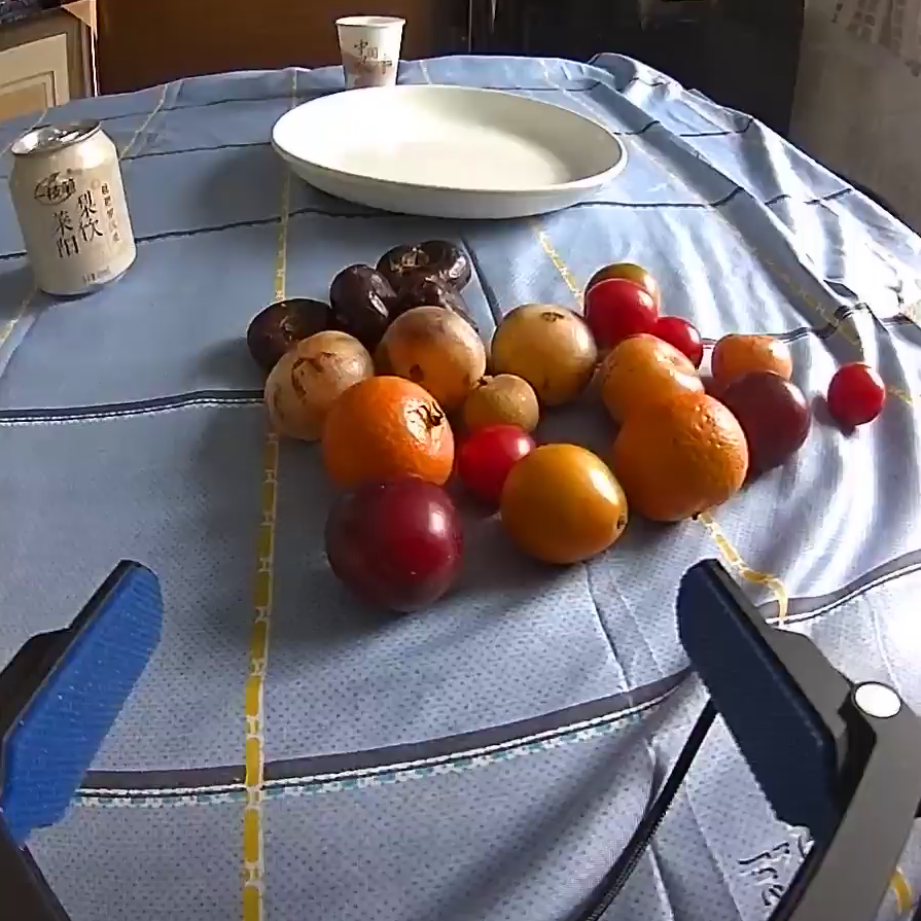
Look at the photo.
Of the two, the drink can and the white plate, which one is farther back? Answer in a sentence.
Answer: Of the drink can and the white plate, the one farther from the camera is the white plate.
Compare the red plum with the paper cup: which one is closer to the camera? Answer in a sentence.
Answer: Measured from the camera, the closer of the red plum and the paper cup is the red plum.
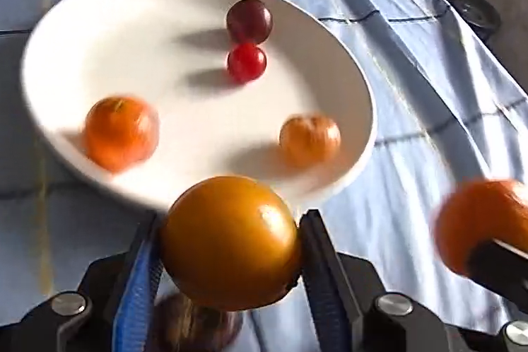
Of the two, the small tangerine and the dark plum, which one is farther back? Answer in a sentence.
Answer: Of the small tangerine and the dark plum, the one farther from the camera is the dark plum.
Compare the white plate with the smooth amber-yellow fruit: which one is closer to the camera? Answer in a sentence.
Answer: Measured from the camera, the closer of the white plate and the smooth amber-yellow fruit is the smooth amber-yellow fruit.
